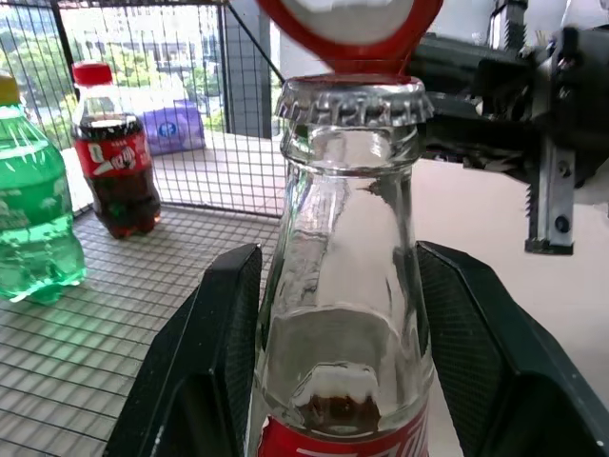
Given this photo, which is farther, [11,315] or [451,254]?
[11,315]

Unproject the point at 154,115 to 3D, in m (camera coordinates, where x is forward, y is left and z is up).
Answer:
(0.542, 0.219, 0.167)

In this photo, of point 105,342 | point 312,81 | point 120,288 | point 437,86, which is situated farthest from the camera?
point 120,288

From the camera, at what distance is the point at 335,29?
0.07 m

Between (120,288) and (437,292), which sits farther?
(120,288)

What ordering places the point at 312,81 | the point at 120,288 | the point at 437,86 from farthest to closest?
the point at 120,288 > the point at 437,86 > the point at 312,81

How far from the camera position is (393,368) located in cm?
8.3

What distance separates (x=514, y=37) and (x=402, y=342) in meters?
0.14

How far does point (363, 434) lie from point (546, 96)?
12.3 centimetres

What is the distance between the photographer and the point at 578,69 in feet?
0.41

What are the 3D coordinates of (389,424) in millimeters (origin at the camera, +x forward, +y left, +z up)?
(84, -19, -44)

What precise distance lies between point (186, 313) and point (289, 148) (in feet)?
0.13

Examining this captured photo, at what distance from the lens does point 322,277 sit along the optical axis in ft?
0.28

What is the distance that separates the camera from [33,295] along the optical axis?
0.880 feet

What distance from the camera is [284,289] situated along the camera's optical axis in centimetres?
8.7

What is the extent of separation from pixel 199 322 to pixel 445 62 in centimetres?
12.0

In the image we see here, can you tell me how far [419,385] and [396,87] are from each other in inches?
2.56

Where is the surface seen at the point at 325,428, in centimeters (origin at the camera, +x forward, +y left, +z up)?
(8.4, -0.5, -4.5)

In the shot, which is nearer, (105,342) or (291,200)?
(291,200)

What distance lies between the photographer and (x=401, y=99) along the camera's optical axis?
0.235 feet

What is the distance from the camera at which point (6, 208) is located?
0.23 metres

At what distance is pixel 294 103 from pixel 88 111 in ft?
0.98

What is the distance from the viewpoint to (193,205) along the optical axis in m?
0.41
